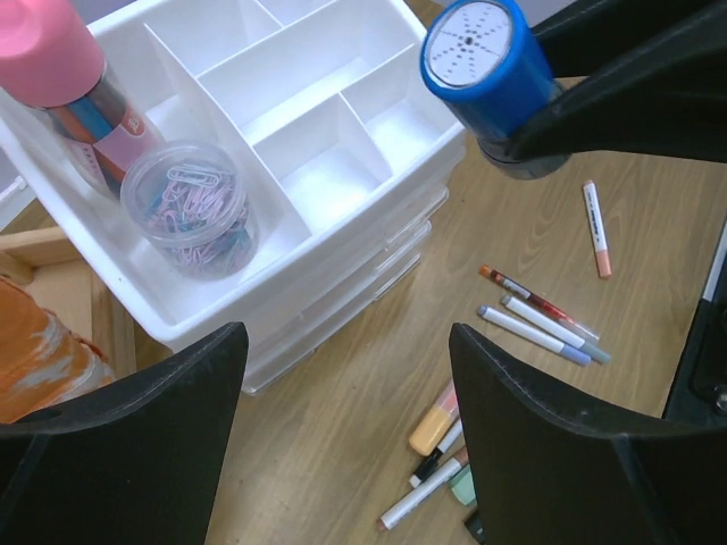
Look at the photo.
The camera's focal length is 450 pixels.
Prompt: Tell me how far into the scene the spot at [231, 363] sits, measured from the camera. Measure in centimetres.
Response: 13.4cm

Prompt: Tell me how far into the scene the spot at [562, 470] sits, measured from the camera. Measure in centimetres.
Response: 6.6cm

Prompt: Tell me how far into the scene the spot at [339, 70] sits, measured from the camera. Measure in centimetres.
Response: 32.1cm

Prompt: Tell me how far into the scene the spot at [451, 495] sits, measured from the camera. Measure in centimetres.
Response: 41.2cm

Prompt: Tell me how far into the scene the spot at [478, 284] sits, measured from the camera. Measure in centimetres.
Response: 48.8cm

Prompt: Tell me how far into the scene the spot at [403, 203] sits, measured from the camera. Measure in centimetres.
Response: 29.9cm

